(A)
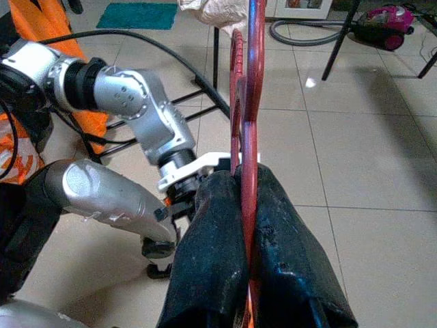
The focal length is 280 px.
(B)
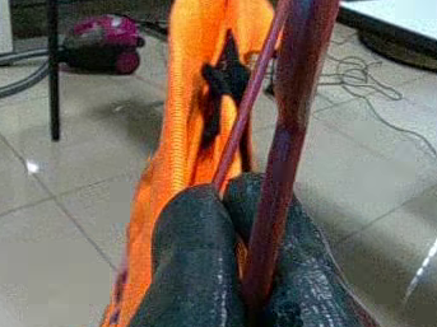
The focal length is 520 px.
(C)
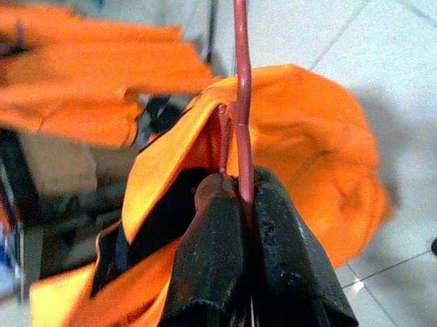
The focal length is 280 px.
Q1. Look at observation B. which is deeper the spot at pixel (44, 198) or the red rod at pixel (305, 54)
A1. the spot at pixel (44, 198)

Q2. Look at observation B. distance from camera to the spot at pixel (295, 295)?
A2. approx. 65 mm

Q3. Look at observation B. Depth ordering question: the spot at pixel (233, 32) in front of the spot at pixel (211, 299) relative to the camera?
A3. no

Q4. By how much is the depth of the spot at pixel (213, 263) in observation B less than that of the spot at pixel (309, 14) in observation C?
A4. 643 mm

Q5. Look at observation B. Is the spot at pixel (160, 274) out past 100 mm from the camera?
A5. no

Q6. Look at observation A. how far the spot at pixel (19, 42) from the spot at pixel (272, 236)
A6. approx. 386 mm

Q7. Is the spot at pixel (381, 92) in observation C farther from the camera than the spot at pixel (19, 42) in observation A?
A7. yes

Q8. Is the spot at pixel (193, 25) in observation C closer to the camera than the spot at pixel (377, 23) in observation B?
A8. no

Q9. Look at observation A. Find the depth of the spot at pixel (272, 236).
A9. approx. 64 mm

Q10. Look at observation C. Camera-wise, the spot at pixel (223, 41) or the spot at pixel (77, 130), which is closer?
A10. the spot at pixel (77, 130)

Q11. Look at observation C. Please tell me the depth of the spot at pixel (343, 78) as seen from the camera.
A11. approx. 688 mm

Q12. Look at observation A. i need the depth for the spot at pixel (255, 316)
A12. approx. 67 mm

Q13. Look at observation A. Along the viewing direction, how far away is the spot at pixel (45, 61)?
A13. approx. 325 mm

